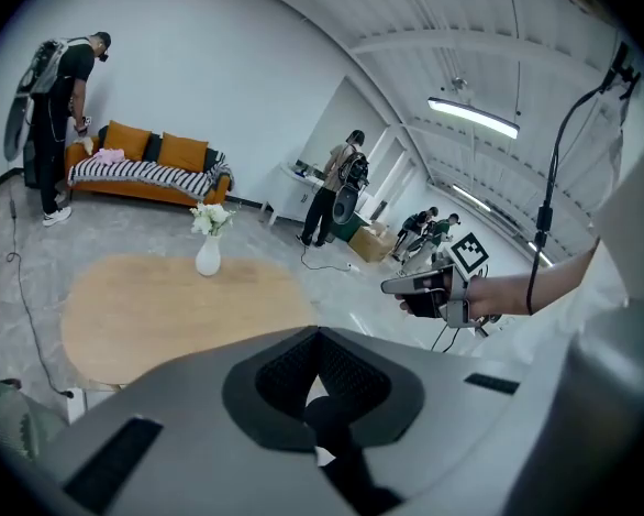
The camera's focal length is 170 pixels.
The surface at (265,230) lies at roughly 207 centimeters from the camera.
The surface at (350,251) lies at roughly 307 centimeters from the camera.
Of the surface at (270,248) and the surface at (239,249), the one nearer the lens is the surface at (239,249).
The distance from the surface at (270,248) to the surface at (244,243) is 30 centimeters.
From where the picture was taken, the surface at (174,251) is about 106 centimeters away.
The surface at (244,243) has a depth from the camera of 164 centimeters.
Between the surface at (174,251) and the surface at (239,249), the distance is 60 centimeters.
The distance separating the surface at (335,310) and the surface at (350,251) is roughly 166 centimeters.
